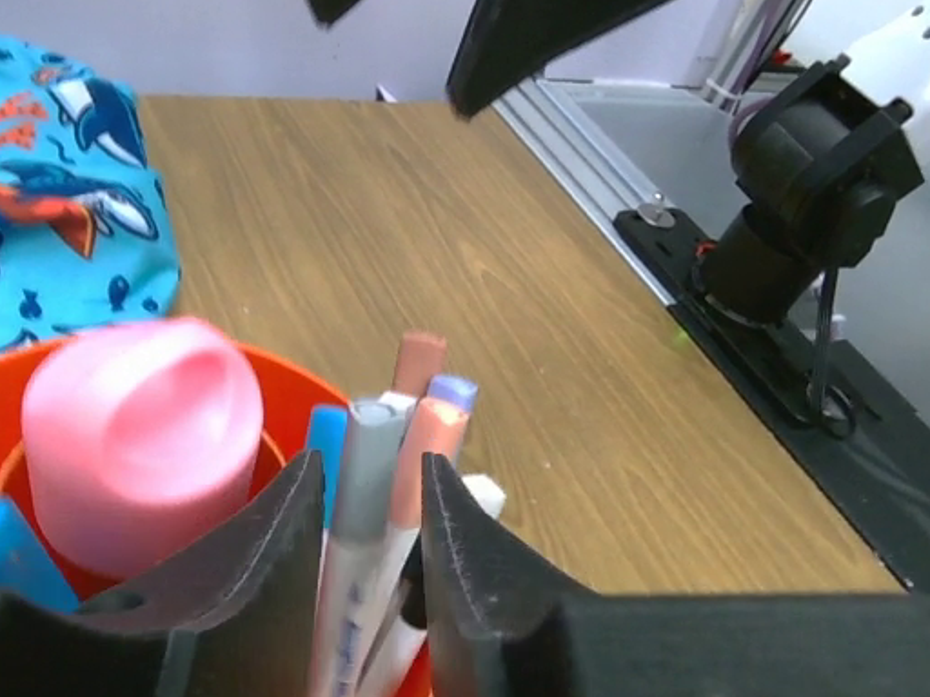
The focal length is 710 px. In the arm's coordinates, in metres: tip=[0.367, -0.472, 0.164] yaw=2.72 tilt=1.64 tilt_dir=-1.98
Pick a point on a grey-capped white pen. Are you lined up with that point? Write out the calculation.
Grey-capped white pen: pixel (358, 460)
Going straight down, the gripper lands at: (358, 512)
Offset right in the image ≈ -0.002 m
Offset up in the image ≈ 0.007 m
Image right, in the arm's axes = (cos(yaw), sin(yaw)) = (cos(2.72), sin(2.72)) = (-0.912, 0.409)
Image up, in the arm's axes = (-sin(yaw), cos(yaw)) = (-0.409, -0.912)
Move = offset right × image right + offset up × image up = -0.002 × (-0.912, 0.409) + 0.007 × (-0.409, -0.912) = (-0.001, -0.007) m
Target = tip + move = (0.367, -0.472) + (-0.001, -0.007) = (0.366, -0.479) m
Length of the move = √((-0.001)² + (-0.007)²) = 0.007 m
Lined up (within 0.02 m)? 0.007 < 0.02, so yes
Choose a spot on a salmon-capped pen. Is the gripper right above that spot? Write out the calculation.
Salmon-capped pen: pixel (431, 432)
Going straight down, the gripper lands at: (358, 512)
Offset right in the image ≈ 0.014 m
Offset up in the image ≈ 0.015 m
Image right, in the arm's axes = (cos(yaw), sin(yaw)) = (cos(2.72), sin(2.72)) = (-0.912, 0.409)
Image up, in the arm's axes = (-sin(yaw), cos(yaw)) = (-0.409, -0.912)
Move = offset right × image right + offset up × image up = 0.014 × (-0.912, 0.409) + 0.015 × (-0.409, -0.912) = (-0.019, -0.008) m
Target = tip + move = (0.367, -0.472) + (-0.019, -0.008) = (0.348, -0.480) m
Length of the move = √((-0.019)² + (-0.008)²) = 0.021 m
Lined up (within 0.02 m)? 0.021 ≥ 0.02, so no
